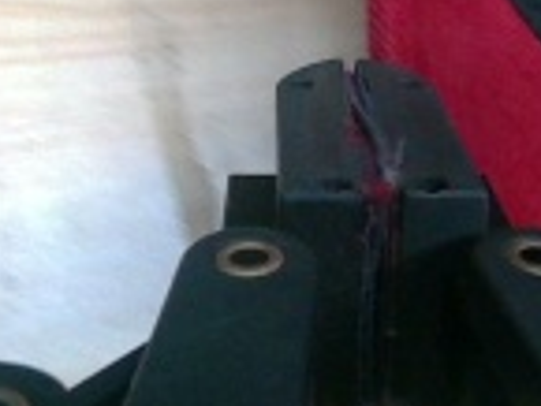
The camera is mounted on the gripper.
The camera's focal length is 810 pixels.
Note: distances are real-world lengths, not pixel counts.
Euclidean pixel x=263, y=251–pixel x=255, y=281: 0.5 centimeters
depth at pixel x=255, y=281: 7.3 centimeters
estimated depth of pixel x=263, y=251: 7.7 centimeters
